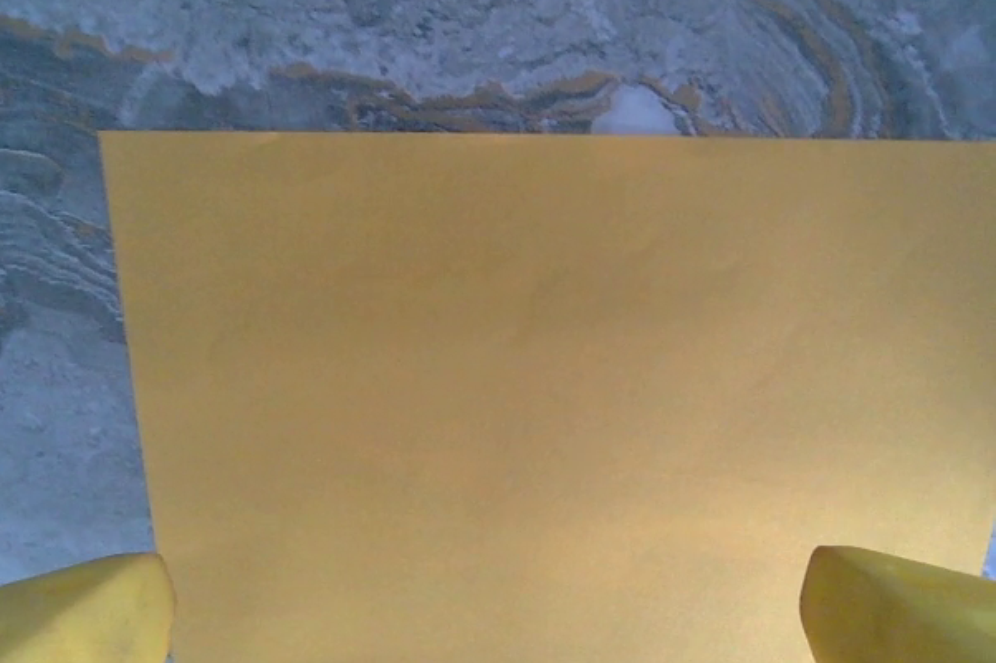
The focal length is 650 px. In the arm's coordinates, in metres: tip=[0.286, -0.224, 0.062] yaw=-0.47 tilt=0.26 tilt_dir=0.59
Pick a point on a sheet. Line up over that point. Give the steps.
Sheet: at (550, 425)
Going straight down, the gripper lands at: (455, 458)
Error right in the image ≈ 0.020 m
Error up in the image ≈ 0.007 m
Image right, in the arm's axes = (cos(yaw), sin(yaw)) = (cos(-0.47), sin(-0.47)) = (0.892, -0.453)
Image up, in the arm's axes = (-sin(yaw), cos(yaw)) = (0.453, 0.892)
Move = error right × image right + error up × image up = 0.020 × (0.892, -0.453) + 0.007 × (0.453, 0.892) = (0.021, -0.003) m
New position = tip + move = (0.286, -0.224) + (0.021, -0.003) = (0.307, -0.227) m
Distance to move = √(0.021² + (-0.003)²) = 0.021 m
Lined up before the move (within 0.02 m)? 0.021 ≥ 0.02, so no
